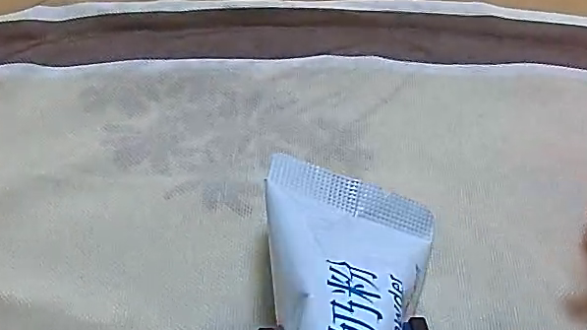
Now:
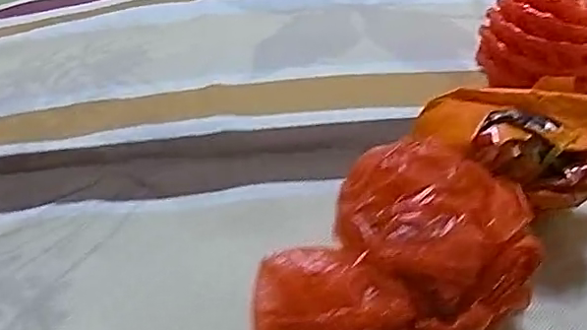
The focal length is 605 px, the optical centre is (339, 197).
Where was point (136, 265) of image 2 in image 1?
[434, 118]
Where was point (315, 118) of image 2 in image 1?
[559, 19]
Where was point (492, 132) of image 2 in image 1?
out of view
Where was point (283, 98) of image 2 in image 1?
out of view
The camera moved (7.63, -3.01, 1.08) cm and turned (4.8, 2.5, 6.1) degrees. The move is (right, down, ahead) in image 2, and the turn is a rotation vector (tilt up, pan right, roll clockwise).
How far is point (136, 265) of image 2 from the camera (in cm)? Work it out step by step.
Same point in image 1: (434, 118)
Lens distortion: too large to triangulate
Estimated depth ≈ 16.5 cm
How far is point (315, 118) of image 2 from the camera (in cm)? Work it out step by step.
Same point in image 1: (559, 19)
Lens distortion: too large to triangulate
Estimated depth ≈ 21.0 cm
